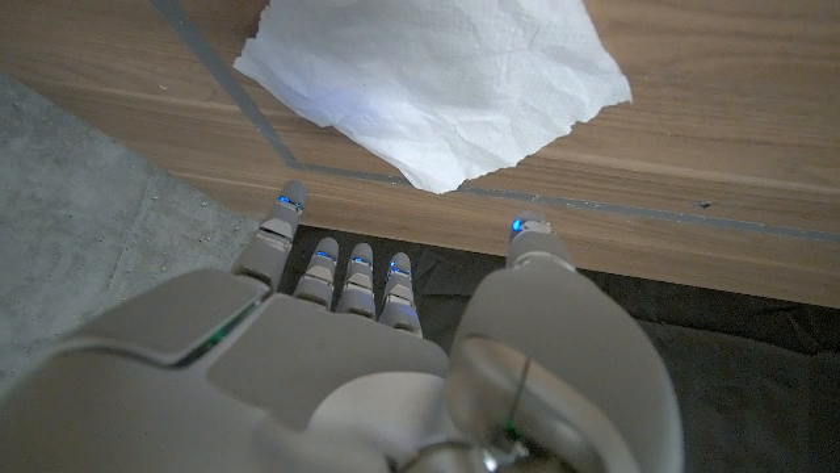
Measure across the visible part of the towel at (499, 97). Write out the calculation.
Physical size ≈ 23.7 cm
Edge pixels: (276, 97), (631, 97)
Size in pixels = 631 - 276 = 355 px
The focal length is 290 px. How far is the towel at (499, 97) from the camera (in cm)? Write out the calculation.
Distance from the camera = focal length · physical size / size in pixels = 290 · 23.7 / 355 = 19.4 cm
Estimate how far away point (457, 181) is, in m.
0.29
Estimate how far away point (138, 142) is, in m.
0.34
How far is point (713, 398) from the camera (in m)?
0.59
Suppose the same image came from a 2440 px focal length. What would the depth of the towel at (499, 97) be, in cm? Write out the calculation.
Distance from the camera = focal length · physical size / size in pixels = 2440 · 23.7 / 355 = 162.9 cm
